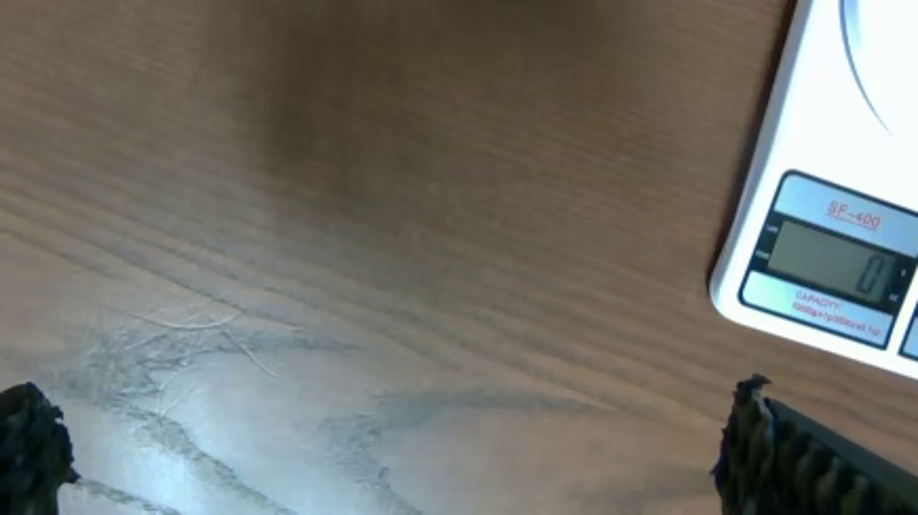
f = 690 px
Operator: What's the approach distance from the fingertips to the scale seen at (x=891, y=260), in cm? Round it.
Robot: 16 cm
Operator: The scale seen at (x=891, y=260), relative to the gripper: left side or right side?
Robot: Right
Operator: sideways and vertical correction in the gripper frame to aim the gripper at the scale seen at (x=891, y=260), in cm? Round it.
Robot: 19 cm to the right; 7 cm down
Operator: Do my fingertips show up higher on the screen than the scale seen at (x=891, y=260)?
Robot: No
